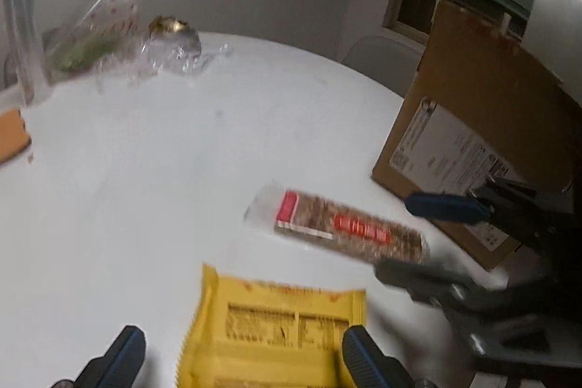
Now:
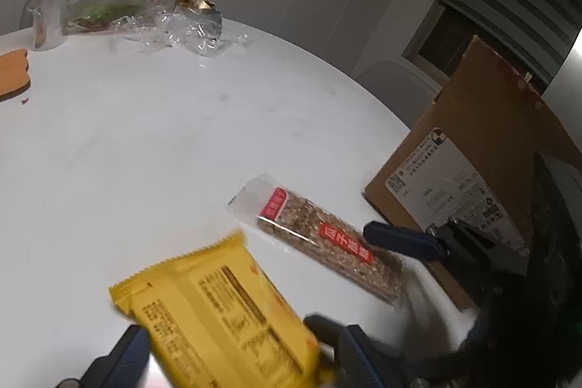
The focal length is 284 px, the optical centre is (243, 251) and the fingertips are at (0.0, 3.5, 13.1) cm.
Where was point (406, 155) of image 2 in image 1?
[403, 131]
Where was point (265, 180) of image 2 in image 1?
[274, 186]
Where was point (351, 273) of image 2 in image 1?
[372, 257]
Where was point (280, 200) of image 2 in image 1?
[292, 203]
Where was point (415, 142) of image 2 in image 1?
[409, 116]
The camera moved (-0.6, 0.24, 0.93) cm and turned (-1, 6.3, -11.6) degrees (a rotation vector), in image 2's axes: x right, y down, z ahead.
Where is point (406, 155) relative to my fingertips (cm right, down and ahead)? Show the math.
Match in image 1: (403, 131)
Lens distortion: too large to triangulate
Depth by eye: about 19.3 cm
Right of the camera: about 13.1 cm
Down from the camera: about -7.7 cm
From the fingertips = (right, down, depth) - fingertips = (13.1, -7.7, 19.3) - (0.0, 3.5, 13.1) = (13.1, -11.2, 6.2) cm
Would the fingertips close on that exact spot? no
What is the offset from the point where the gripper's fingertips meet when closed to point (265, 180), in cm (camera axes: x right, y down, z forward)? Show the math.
Match in image 1: (274, 186)
Lens distortion: small
With the camera's turn undone = (274, 186) rotated by (1, -6.3, 11.6) degrees = (256, 186)
Shift in x = 256 - 265 = -9 px, too small to triangulate
Depth by eye: about 21.3 cm
Right of the camera: about 1.6 cm
Down from the camera: about -5.5 cm
From the fingertips = (right, down, depth) - fingertips = (1.6, -5.5, 21.3) - (0.0, 3.5, 13.1) = (1.6, -9.0, 8.2) cm
Would the fingertips close on that exact spot? no
